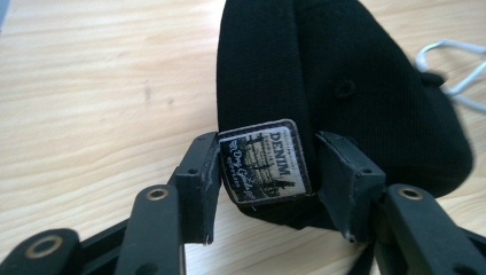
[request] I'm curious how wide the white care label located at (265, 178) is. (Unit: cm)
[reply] about 3 centimetres
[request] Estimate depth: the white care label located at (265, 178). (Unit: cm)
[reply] about 10 centimetres
